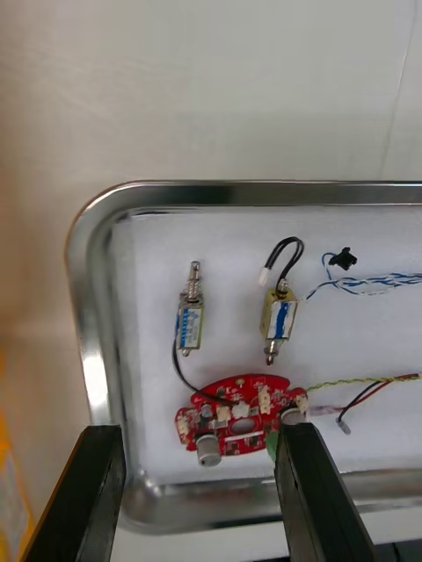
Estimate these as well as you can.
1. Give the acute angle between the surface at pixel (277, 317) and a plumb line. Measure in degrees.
88
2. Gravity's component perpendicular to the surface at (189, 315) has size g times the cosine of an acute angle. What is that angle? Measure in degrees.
2
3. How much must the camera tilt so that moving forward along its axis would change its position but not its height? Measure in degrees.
65
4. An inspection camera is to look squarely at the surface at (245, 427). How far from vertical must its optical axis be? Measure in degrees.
9
